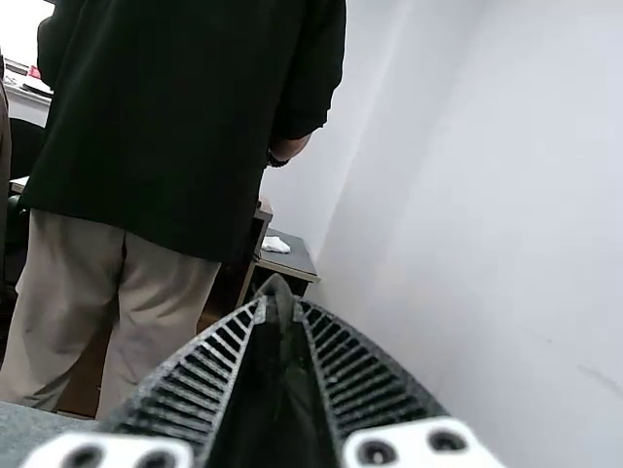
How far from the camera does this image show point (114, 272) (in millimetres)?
783

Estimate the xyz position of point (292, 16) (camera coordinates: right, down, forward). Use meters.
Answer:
(-0.012, -0.336, 0.703)

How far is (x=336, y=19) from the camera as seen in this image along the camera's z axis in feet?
2.450

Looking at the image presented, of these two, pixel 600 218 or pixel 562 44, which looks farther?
pixel 562 44

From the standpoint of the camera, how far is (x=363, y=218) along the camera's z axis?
1.613 metres

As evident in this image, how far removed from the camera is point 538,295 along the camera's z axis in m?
0.902

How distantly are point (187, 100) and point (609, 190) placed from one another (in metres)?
0.770

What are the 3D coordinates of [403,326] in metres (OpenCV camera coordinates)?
(0.298, 0.279, 1.278)

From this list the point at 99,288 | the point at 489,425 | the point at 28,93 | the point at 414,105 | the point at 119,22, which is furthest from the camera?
the point at 28,93

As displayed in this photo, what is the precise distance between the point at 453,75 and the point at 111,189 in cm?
113.0

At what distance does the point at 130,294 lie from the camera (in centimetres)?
78.8

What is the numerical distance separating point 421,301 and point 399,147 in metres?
0.574

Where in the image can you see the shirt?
[273,390]

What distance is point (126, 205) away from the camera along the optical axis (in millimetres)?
701

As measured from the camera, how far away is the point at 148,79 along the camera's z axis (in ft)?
2.179

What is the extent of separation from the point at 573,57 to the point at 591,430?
0.771 meters

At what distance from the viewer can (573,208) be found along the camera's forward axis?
882 mm

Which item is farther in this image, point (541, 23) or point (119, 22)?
point (541, 23)
